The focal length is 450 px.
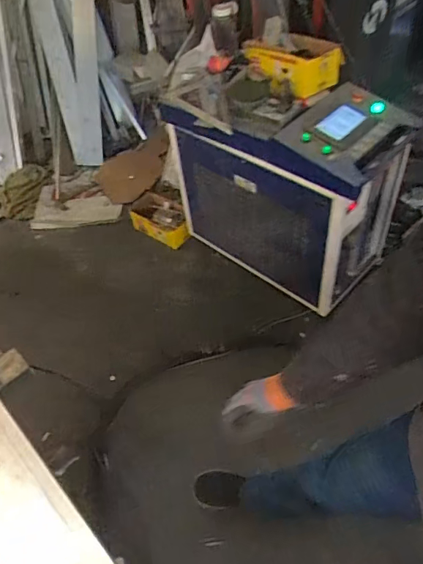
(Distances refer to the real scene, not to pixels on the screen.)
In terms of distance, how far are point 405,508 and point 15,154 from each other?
2.567 meters

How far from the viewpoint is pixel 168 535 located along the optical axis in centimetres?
136.2

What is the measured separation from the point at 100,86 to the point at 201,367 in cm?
151.7

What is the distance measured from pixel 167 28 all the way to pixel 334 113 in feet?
5.200

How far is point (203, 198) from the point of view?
166.3cm

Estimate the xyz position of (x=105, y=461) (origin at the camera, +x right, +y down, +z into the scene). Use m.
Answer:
(-0.362, 0.608, 1.526)

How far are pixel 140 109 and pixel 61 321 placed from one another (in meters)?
1.233

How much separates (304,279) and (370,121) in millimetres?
583

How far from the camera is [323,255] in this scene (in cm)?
159.0

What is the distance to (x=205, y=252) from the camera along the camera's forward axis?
1.947 metres

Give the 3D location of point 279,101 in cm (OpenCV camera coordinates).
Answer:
(21.0, -55.2, 137.6)

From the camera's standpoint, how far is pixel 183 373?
168.5 cm

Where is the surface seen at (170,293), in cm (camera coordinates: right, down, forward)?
(-18.2, 5.0, 197.6)

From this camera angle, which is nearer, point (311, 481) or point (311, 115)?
point (311, 481)

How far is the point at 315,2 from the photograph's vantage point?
2.025 metres

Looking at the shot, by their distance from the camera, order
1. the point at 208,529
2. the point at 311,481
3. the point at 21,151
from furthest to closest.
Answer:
the point at 21,151 > the point at 208,529 > the point at 311,481

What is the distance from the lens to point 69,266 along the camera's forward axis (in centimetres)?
219.3

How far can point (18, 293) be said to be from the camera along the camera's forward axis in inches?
83.54

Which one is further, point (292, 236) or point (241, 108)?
point (292, 236)

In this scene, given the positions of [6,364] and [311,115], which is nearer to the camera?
[6,364]

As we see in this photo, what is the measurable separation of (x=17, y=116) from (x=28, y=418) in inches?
71.81

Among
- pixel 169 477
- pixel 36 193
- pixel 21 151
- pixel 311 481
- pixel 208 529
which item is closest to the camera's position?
pixel 311 481

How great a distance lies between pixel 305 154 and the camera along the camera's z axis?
131.0cm
